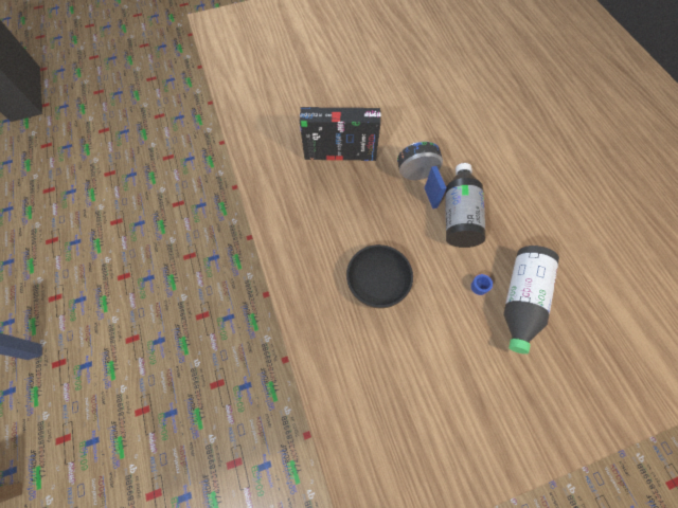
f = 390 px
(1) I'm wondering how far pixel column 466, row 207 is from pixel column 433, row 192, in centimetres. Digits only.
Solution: 7.8
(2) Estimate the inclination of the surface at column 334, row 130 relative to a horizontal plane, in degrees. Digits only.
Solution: 90
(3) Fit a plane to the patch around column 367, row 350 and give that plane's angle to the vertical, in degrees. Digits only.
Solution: 90
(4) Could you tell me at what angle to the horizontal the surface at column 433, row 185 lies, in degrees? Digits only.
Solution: 89
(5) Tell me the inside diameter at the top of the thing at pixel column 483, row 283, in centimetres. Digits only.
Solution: 2.4
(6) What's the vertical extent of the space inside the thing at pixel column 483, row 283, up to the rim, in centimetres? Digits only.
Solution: 1.7
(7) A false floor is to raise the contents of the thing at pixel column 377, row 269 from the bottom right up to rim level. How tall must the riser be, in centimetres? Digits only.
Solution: 2.3
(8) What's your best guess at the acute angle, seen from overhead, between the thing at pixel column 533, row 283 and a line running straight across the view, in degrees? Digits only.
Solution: 69
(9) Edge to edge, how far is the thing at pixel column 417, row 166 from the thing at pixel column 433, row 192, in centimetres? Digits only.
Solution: 1.7
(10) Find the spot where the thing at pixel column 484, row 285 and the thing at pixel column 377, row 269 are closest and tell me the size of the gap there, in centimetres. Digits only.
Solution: 10.7
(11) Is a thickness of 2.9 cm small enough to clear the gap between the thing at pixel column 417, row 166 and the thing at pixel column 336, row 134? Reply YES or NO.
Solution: YES
